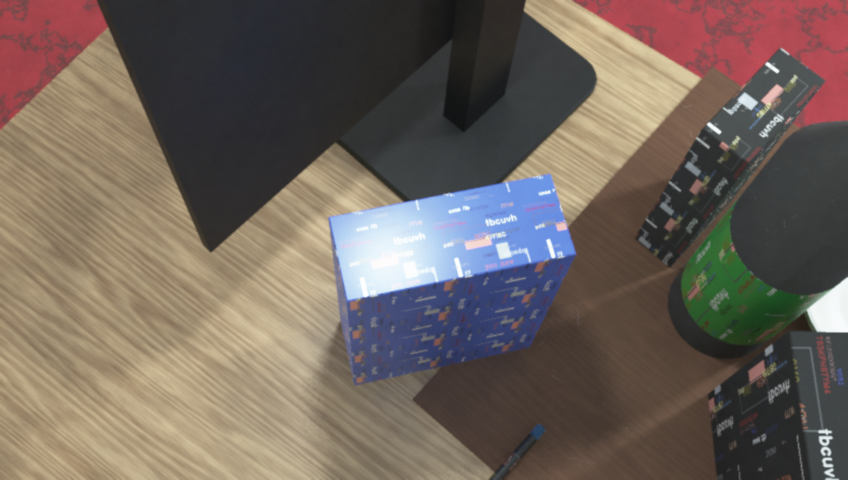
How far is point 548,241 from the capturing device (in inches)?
23.63

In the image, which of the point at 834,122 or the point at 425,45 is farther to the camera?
the point at 425,45

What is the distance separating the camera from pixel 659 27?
1.768m

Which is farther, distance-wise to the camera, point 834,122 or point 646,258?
point 646,258

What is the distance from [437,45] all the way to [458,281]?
22.7 centimetres

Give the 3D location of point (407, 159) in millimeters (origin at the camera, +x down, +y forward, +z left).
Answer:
(-70, 838, 14)

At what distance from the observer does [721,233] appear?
2.228ft

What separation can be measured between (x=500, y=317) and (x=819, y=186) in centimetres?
23.2

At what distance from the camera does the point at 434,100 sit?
862 mm

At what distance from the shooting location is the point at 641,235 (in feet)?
2.664

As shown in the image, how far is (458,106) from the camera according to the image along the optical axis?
82.2 centimetres

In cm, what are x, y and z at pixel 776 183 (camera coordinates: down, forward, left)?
(-3.4, 58.6, -21.4)

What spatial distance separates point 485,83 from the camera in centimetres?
80.3

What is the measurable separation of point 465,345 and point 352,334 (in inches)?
4.79

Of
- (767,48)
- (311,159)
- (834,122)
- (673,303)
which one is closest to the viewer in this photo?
(834,122)

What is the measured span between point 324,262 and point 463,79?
0.190 m

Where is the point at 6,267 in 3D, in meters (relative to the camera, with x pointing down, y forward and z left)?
(0.023, 0.794, 0.343)

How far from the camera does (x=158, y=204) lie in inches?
32.35

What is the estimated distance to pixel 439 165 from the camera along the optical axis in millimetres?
837

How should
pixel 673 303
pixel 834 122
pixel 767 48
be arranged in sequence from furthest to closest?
pixel 767 48 > pixel 673 303 > pixel 834 122

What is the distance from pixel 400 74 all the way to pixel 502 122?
0.532 feet

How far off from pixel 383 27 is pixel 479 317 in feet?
0.685

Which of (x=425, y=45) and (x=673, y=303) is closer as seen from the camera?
(x=425, y=45)
